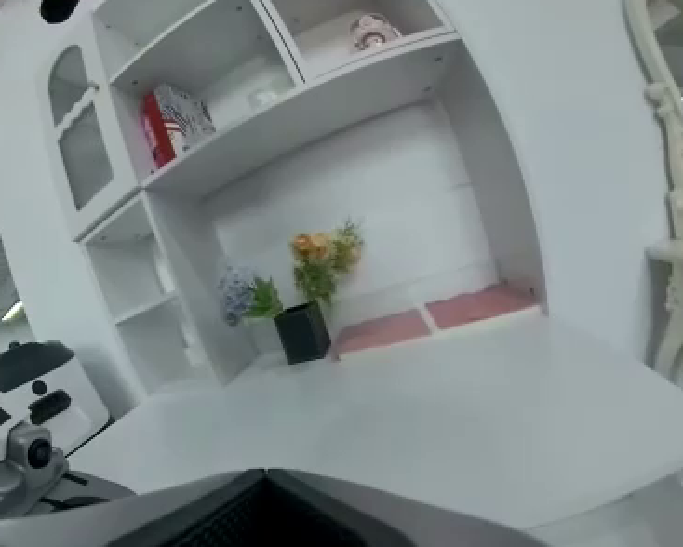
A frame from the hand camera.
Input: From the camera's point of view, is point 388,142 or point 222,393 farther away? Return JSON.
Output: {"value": "point 388,142"}
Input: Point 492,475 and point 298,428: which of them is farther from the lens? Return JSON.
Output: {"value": "point 298,428"}
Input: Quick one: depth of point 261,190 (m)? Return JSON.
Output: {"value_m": 0.734}
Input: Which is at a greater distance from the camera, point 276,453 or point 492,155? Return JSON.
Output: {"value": "point 492,155"}
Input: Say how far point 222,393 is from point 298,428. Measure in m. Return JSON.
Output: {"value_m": 0.275}
